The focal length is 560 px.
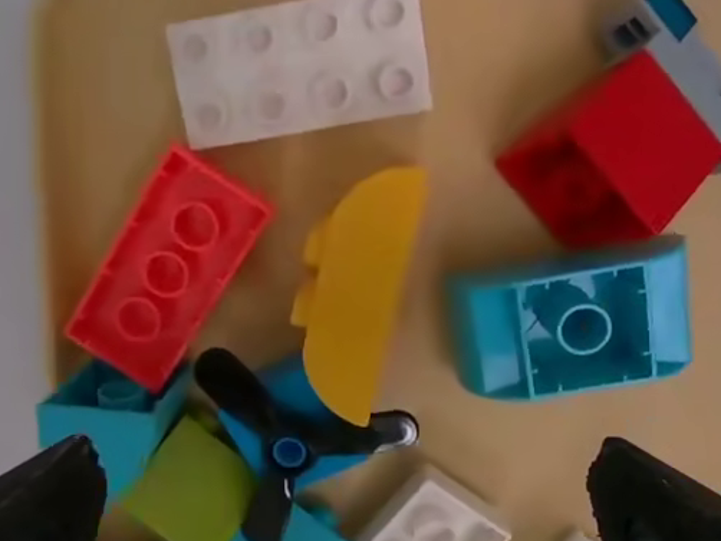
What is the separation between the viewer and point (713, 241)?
15.8cm

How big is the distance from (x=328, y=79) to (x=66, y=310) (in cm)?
10.4

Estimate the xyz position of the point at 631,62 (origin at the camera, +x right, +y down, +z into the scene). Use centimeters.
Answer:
(6.2, -4.8, 12.9)

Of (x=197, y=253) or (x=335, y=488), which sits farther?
(x=335, y=488)

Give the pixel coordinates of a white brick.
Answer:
(300, 60)

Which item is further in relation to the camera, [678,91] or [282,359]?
[282,359]

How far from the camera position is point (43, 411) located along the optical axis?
15.0 centimetres

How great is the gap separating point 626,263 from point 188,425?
12.5cm

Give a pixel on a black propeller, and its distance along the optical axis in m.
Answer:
[286,455], 0.152 m

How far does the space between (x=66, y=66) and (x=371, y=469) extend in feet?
0.495

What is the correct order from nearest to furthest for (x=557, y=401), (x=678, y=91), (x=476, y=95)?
(x=678, y=91) → (x=476, y=95) → (x=557, y=401)

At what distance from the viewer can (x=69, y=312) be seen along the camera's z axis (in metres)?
0.166

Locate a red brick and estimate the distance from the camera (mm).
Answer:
(165,269), 158 mm

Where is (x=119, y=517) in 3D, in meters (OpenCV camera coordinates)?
(-0.077, 0.079, 0.175)

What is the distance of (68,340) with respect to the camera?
0.167 m

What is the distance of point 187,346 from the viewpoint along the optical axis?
172mm

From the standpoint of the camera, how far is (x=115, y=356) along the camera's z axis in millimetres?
160

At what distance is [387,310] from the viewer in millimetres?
135

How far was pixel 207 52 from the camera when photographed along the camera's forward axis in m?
0.145

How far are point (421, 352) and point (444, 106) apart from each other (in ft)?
0.234
